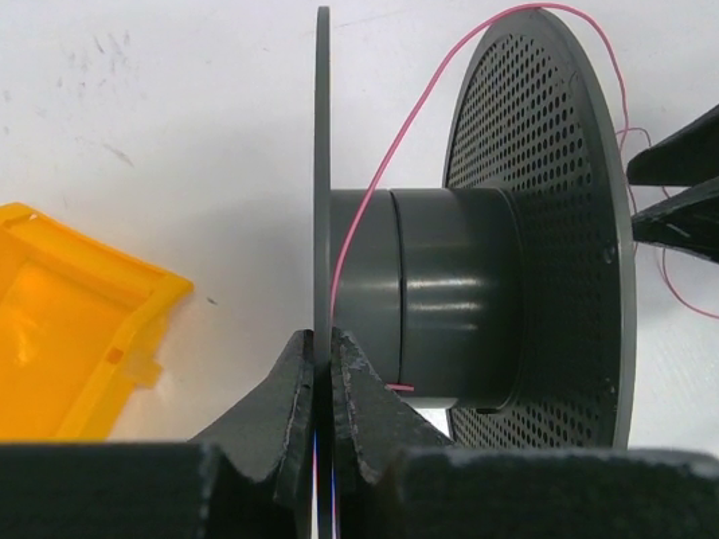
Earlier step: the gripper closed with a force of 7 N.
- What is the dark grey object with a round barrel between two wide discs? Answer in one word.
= Spool
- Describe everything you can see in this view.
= A dark grey spool lies on its side on a scuffed white surface, with a pink strand running over it and off to the right. Part of an orange plastic container is at the left. Black gripper fingers reach in from the bottom, and two dark pointed tips come in from the right edge.
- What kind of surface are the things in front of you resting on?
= They are resting on a plain white surface with a few dark scuff marks.
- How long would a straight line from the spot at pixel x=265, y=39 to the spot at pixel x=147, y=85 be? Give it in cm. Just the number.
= 8.9
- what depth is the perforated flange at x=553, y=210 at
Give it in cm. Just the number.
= 16.0
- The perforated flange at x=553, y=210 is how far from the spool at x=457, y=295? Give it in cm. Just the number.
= 3.7
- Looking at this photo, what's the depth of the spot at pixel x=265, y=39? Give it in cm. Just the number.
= 41.5
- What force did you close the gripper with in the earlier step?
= 7 N
